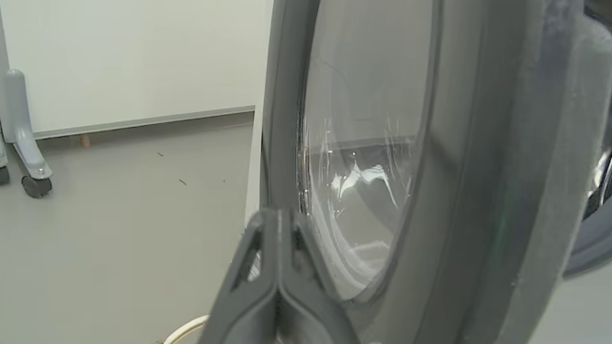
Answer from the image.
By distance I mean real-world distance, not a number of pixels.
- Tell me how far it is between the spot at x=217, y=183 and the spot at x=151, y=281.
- 42.6 cm
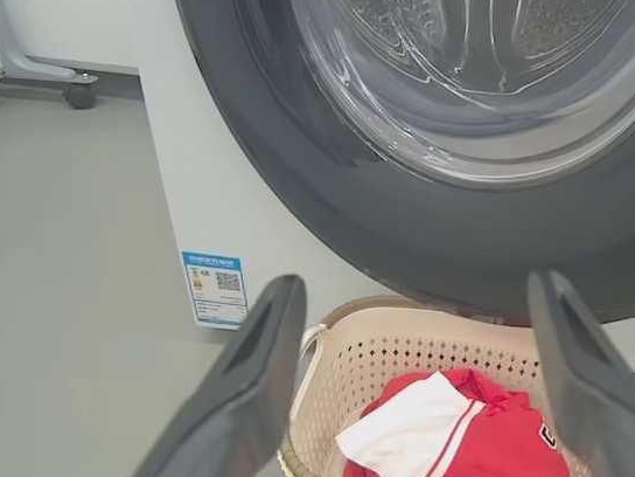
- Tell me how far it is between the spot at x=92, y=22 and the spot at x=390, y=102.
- 80.4 cm
